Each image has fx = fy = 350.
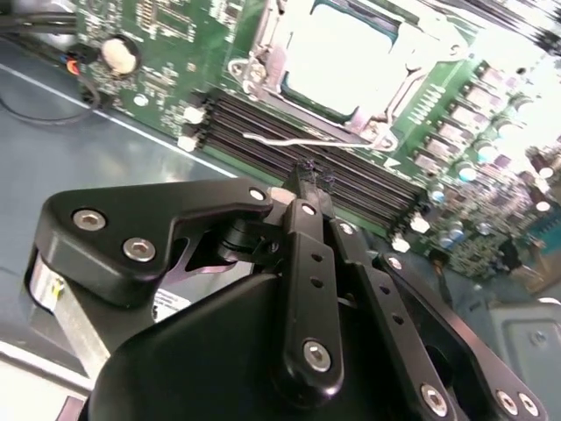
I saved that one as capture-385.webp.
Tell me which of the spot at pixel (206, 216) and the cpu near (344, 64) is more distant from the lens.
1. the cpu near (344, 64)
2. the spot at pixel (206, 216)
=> 1
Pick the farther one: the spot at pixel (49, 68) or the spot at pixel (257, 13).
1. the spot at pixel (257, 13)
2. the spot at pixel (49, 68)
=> 2
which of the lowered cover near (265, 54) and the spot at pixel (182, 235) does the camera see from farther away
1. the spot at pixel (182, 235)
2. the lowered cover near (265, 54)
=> 2
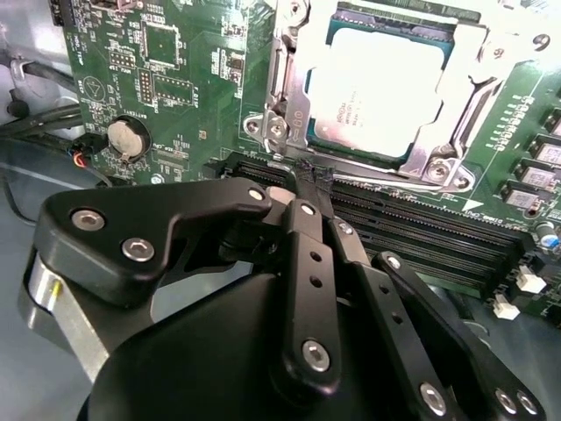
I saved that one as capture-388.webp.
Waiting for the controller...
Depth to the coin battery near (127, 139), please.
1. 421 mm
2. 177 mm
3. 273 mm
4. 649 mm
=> 2
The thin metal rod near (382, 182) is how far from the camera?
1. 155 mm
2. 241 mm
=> 1
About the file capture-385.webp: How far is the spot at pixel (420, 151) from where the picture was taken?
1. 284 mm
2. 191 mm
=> 2
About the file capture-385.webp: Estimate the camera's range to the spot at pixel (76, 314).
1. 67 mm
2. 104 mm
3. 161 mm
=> 1
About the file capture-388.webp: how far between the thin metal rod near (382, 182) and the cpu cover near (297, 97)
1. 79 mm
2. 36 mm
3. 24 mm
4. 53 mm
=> 4
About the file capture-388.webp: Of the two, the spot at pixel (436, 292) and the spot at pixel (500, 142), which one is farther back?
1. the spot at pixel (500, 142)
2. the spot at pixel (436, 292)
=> 2
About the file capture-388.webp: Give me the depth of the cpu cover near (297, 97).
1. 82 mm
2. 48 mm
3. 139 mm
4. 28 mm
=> 3
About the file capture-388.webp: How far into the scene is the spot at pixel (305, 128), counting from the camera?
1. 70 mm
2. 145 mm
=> 2
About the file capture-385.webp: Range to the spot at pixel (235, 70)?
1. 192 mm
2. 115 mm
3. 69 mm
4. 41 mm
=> 1
